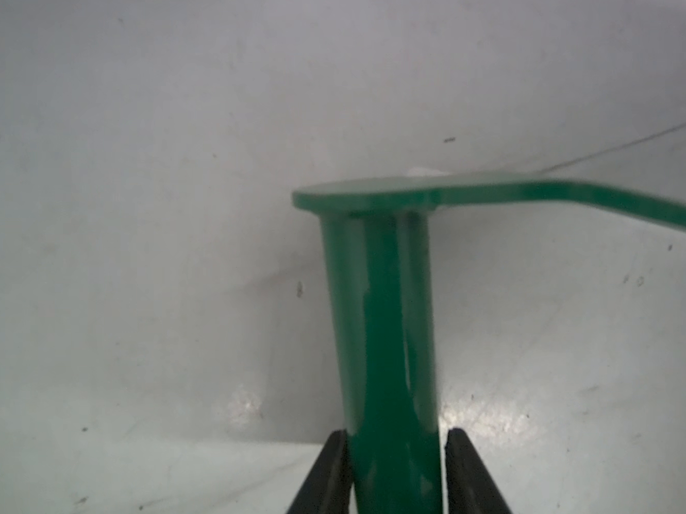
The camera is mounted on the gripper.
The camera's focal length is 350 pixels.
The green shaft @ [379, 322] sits 72 millimeters from the camera.
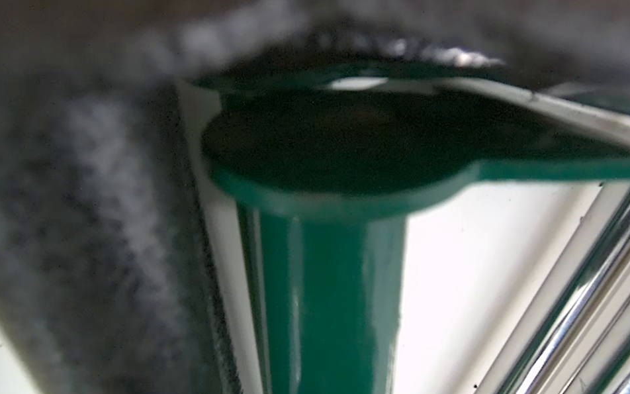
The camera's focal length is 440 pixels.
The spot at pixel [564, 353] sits 168 millimeters from the camera.
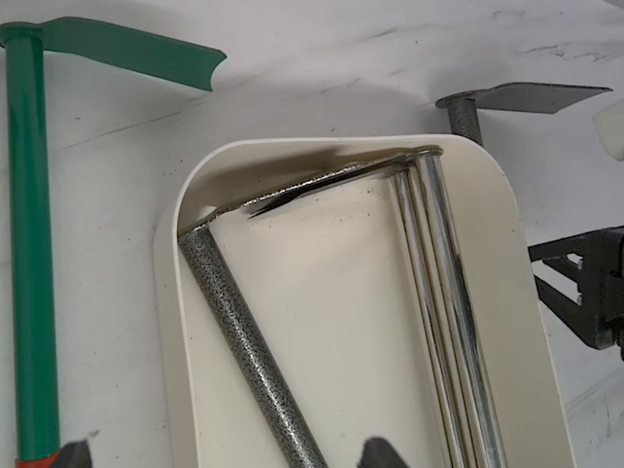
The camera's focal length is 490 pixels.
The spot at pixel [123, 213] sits 303 millimeters from the camera.
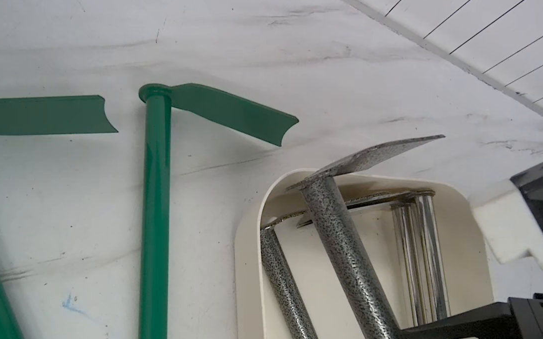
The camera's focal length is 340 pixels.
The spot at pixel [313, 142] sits 392 millimeters from the camera.
